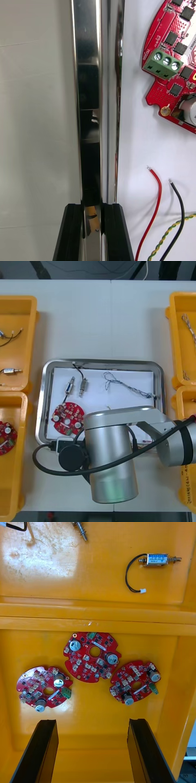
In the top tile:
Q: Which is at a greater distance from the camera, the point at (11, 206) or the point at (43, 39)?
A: The point at (11, 206).
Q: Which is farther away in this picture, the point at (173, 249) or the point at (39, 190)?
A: The point at (173, 249).
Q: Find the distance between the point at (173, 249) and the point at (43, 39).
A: 20.0 cm.
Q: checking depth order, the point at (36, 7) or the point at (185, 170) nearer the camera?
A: The point at (36, 7).
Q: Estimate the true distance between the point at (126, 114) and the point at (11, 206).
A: 11.4 cm.
